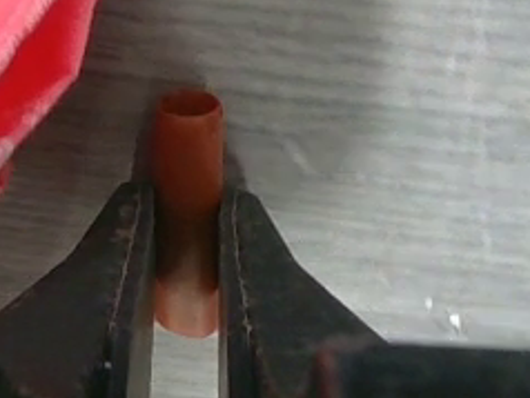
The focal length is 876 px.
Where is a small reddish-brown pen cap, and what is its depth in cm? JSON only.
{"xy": [188, 137], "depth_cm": 13.5}
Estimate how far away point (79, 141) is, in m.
0.14
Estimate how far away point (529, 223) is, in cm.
14.7
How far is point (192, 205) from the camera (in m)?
0.14
